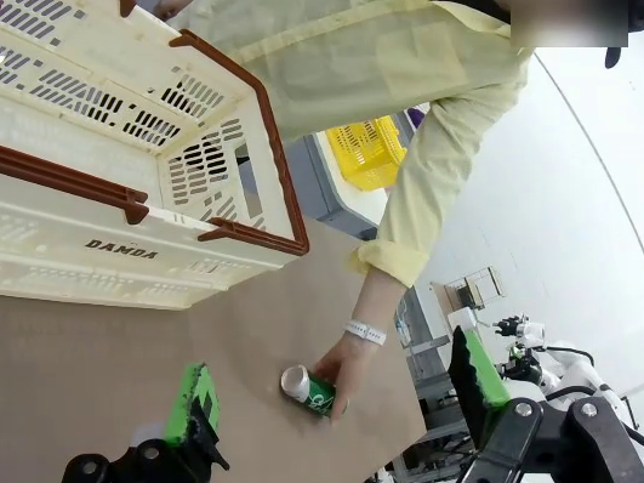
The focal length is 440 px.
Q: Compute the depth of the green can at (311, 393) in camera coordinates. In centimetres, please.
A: 66.3
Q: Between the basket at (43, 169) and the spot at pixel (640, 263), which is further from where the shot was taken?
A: spot at pixel (640, 263)
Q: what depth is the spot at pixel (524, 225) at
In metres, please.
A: 4.193
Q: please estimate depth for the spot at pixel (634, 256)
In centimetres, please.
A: 360.3
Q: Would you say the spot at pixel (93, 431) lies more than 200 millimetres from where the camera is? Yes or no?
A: yes
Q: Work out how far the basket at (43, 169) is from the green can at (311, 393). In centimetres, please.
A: 54.7
